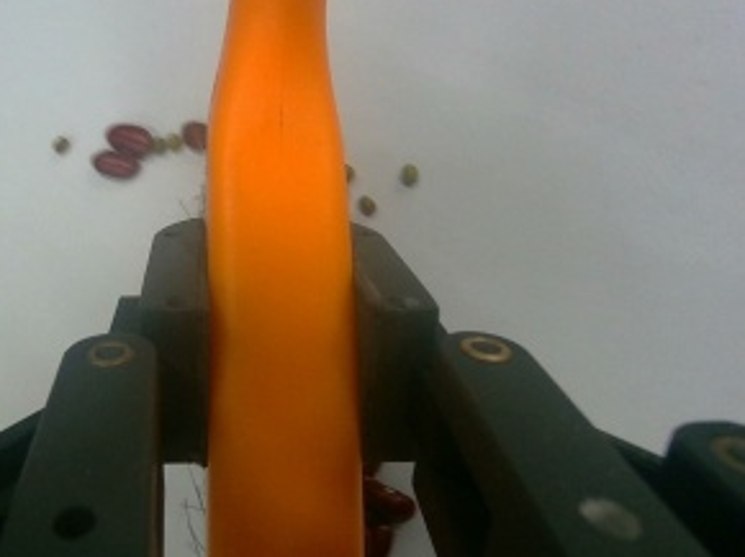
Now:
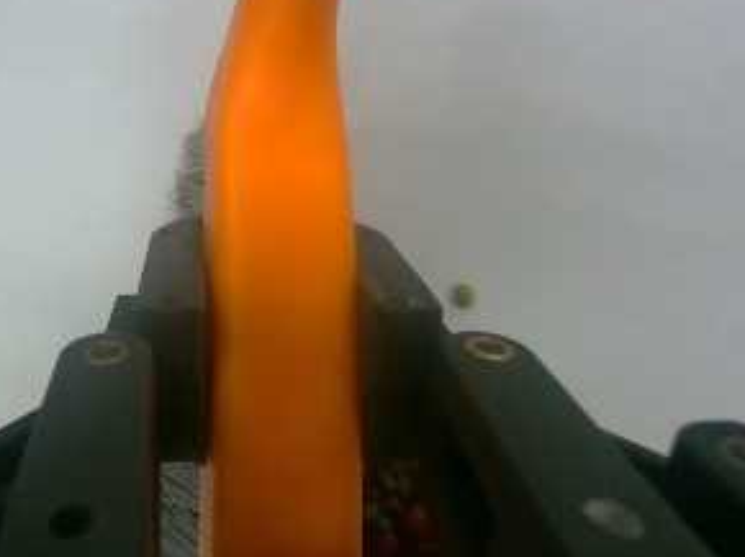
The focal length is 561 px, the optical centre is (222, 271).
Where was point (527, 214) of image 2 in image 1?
[476, 117]
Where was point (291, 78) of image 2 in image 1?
moved
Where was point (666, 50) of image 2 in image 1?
out of view
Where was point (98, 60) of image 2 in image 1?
out of view
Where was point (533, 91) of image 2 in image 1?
[502, 17]
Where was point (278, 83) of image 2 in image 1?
moved
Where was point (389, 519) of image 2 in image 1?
hidden
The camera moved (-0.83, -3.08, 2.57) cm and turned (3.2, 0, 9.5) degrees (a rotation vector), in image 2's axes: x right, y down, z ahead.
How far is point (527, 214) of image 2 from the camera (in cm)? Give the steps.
Same point in image 1: (476, 117)
Lens distortion: small
With the camera's turn undone = (476, 117) rotated by (-3.2, 0, -9.5) degrees = (446, 111)
Disparity in y = 111 - 214 = -103 px
Pixels from centre = 111 - 271 = -160 px
Depth = (focal length * move down - pixels from centre * move ahead) / disparity = (561 * (-3.08) - (-160) * 2.57) / (-103) = (-1727.88 - (-411.2)) / (-103) = -1316.68 / (-103) = 12.8 cm
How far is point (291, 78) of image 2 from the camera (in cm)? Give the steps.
Same point in image 1: it moved, so can't triangulate
Estimated depth ≈ 8.9 cm
